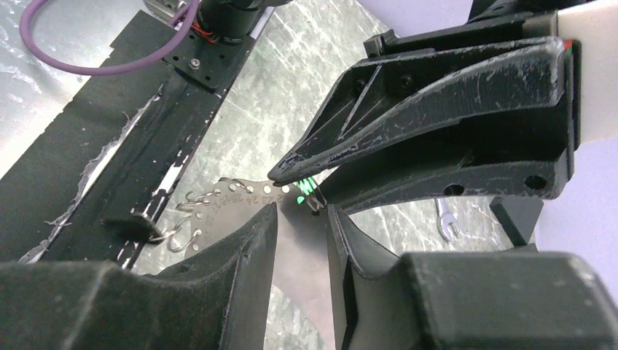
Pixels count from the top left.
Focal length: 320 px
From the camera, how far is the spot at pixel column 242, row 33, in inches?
15.8 in.
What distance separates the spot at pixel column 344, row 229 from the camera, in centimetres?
10.8 cm.
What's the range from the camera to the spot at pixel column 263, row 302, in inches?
4.3 in.
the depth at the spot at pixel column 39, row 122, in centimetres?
27.9 cm.
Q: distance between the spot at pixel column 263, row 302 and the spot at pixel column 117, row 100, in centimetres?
30.3 cm.
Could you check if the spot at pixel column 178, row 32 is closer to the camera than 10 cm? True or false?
False.
